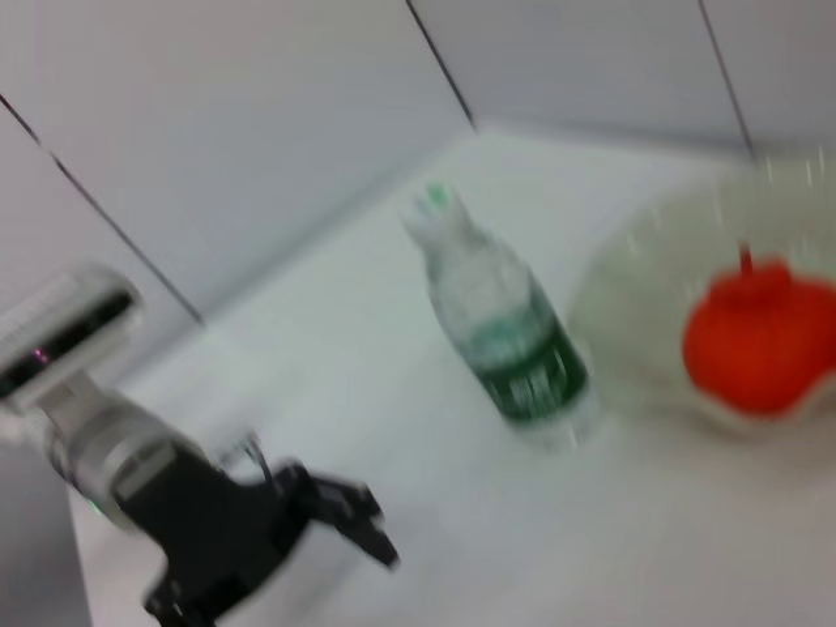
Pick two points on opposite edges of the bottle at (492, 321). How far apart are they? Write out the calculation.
True size ≈ 5.9 cm
Edge pixels: (454, 346), (544, 288)
Size in the image = √((544 - 454)² + (346 - 288)²) = 107 px
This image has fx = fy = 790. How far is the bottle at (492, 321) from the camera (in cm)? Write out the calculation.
Depth = focal length · true size / size in the image = 790 · 5.9 / 107 = 43.6 cm
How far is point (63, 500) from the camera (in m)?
0.93
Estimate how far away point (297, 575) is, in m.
0.51
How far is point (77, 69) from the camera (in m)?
0.79
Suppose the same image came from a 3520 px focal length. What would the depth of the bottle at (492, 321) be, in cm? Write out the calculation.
Depth = focal length · true size / size in the image = 3520 · 5.9 / 107 = 194.1 cm
